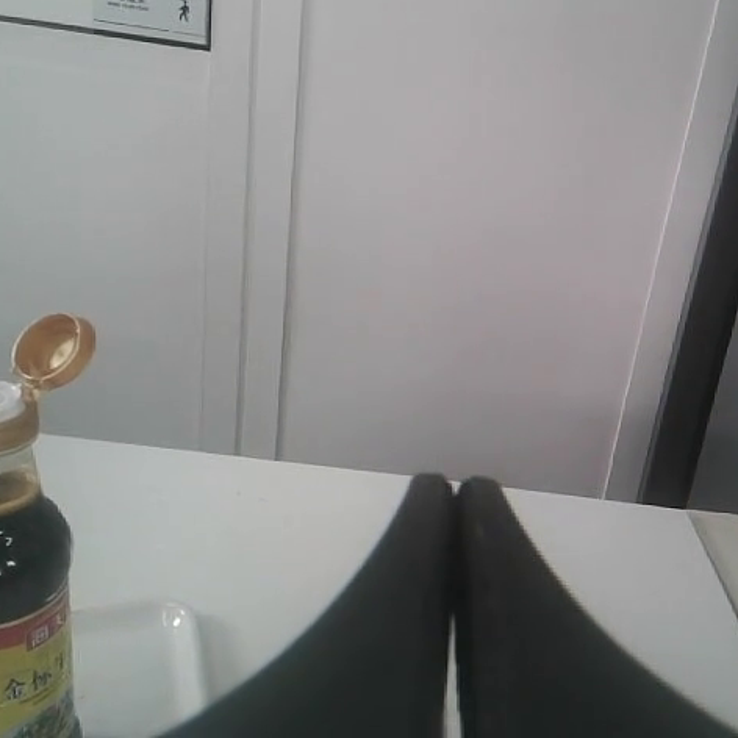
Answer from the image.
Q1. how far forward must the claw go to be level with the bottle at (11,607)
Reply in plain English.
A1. Something like 19.7 centimeters.

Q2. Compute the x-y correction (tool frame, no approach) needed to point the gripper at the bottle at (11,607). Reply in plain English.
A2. Needs 20.4 centimeters to the left and 17.7 centimeters down to point at the bottle at (11,607).

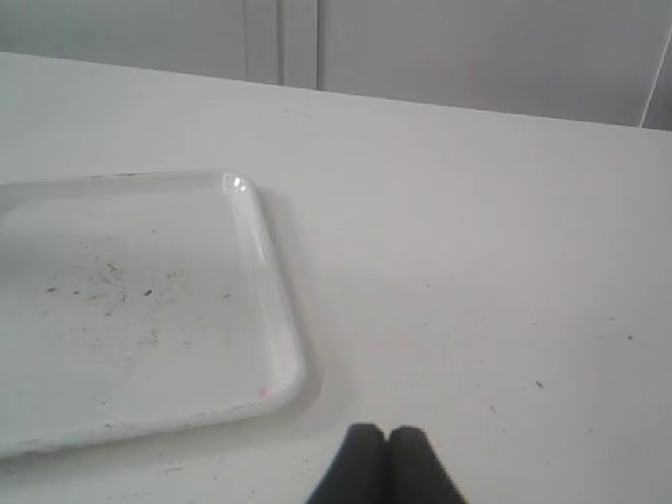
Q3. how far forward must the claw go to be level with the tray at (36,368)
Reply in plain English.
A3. Something like 21.5 centimeters.

